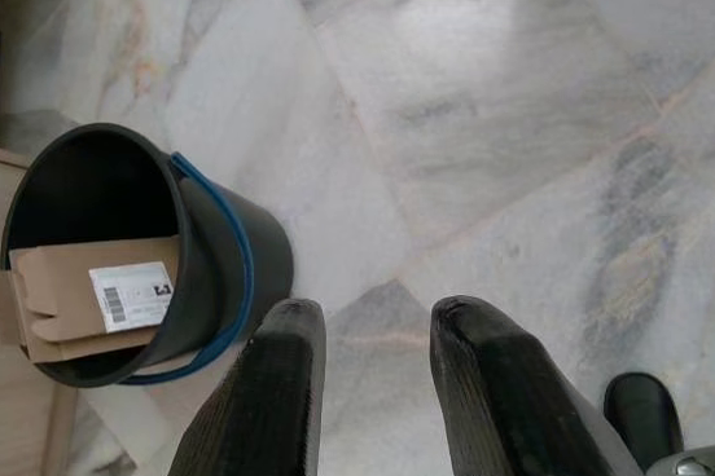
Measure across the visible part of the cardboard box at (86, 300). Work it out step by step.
Actual size ≈ 14.2 cm
Edge pixels: (81, 243), (91, 354)
Size in the image = √((91 - 81)² + (354 - 243)²) = 111 px
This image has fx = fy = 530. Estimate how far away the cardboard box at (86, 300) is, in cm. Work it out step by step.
Distance from the camera = focal length × actual size / size in the image = 530 × 14.2 / 111 = 67.8 cm
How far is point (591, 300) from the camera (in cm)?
61.5
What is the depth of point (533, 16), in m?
0.671
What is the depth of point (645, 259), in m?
0.595
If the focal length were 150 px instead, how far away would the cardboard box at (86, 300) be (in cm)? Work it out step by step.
Distance from the camera = focal length × actual size / size in the image = 150 × 14.2 / 111 = 19.2 cm
